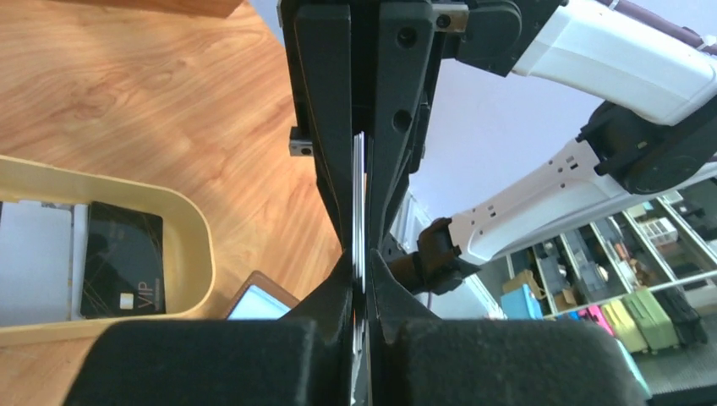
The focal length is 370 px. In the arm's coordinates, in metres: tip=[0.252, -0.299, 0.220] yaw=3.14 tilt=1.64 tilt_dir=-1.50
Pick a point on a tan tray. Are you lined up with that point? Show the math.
Tan tray: pixel (33, 181)
Going straight down, the gripper lands at: (126, 376)
Gap right in the picture ~ -0.113 m
Gap up in the picture ~ 0.081 m
Picture right, in the arm's axes = (cos(yaw), sin(yaw)) = (cos(3.14), sin(3.14)) = (-1.000, 0.002)
Picture up, in the arm's axes = (-sin(yaw), cos(yaw)) = (-0.002, -1.000)
Move = gap right * picture right + gap up * picture up = -0.113 * (-1.000, 0.002) + 0.081 * (-0.002, -1.000) = (0.113, -0.081) m
Target = tip + move = (0.252, -0.299) + (0.113, -0.081) = (0.365, -0.380) m
Length of the move = sqrt(0.113**2 + (-0.081)**2) = 0.139 m
Lined up (within 0.02 m)? 0.139 >= 0.02, so no
